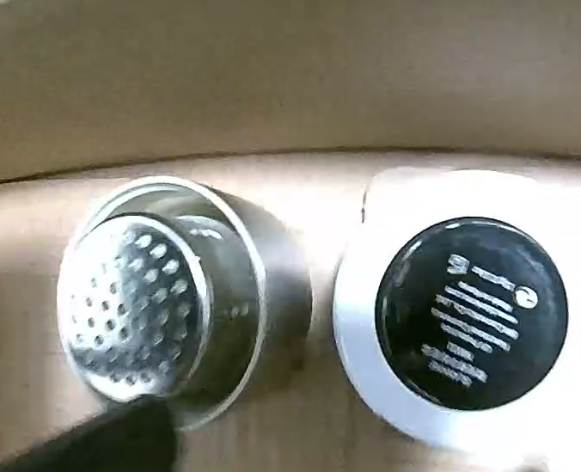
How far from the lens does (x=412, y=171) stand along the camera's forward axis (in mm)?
174

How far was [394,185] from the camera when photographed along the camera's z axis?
0.175 metres

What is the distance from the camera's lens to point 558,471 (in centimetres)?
15.0

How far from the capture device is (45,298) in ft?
0.718

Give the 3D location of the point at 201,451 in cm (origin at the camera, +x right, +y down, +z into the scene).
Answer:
(-3.7, 8.0, 19.0)

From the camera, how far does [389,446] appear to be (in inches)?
6.64

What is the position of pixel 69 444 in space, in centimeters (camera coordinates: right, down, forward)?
(-3.9, 3.2, 7.9)

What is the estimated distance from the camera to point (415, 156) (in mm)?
175

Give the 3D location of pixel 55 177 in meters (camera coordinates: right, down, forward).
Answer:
(-0.108, -0.030, 0.225)

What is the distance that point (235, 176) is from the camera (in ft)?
0.638

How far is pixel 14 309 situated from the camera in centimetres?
22.5

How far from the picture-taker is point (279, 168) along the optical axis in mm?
190
